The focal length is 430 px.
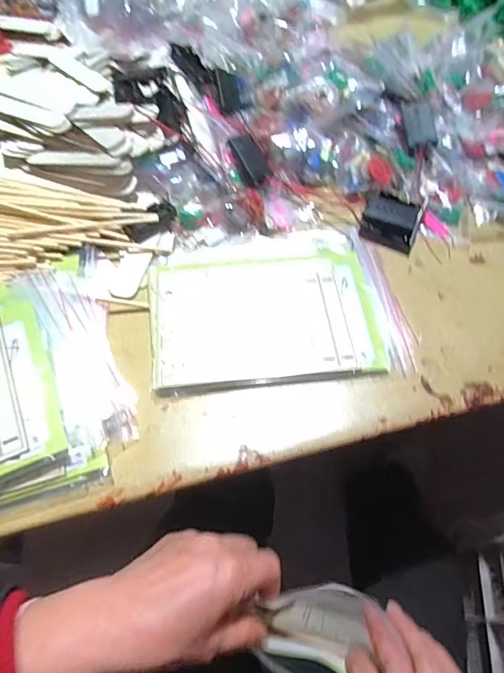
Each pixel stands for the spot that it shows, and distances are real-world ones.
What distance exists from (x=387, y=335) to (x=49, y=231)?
0.353 meters

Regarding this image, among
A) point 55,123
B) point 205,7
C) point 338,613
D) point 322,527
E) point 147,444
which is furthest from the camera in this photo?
point 322,527

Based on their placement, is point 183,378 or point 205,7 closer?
point 183,378

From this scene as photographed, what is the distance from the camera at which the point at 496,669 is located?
1.745 ft

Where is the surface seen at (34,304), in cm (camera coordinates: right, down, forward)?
(-19.2, -2.8, 38.0)

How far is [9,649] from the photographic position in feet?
0.762

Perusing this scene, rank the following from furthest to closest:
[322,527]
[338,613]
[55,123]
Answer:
[322,527] > [55,123] > [338,613]

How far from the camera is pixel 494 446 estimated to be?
3.099 feet

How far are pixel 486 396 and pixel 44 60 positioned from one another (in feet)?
2.147

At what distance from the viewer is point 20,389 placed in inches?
13.41

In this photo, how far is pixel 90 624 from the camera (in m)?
0.249

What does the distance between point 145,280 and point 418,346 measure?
278 mm

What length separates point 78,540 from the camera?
0.958 m

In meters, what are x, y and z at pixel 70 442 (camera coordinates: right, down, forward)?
(-0.140, 0.082, 0.332)

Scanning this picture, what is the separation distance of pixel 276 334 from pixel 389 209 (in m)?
0.197

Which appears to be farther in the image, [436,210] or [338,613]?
[436,210]

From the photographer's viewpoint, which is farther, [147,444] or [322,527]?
[322,527]

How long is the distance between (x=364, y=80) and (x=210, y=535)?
1.707 ft

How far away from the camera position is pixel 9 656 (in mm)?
230

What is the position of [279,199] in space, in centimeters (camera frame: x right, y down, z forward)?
(3.1, -15.5, 48.6)

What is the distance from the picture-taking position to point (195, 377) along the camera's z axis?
14.93 inches

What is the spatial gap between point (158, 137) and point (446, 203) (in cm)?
33.8

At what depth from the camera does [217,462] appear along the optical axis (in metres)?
0.350
